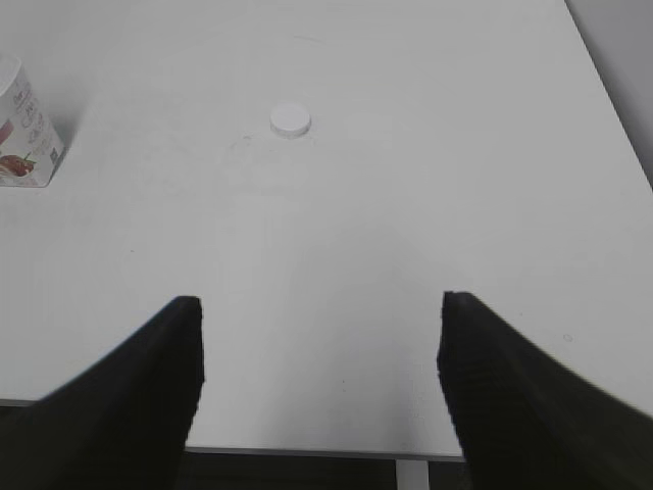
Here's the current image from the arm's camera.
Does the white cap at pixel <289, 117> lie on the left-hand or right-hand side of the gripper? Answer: left
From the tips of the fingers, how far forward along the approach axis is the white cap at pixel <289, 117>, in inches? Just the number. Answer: 14.5
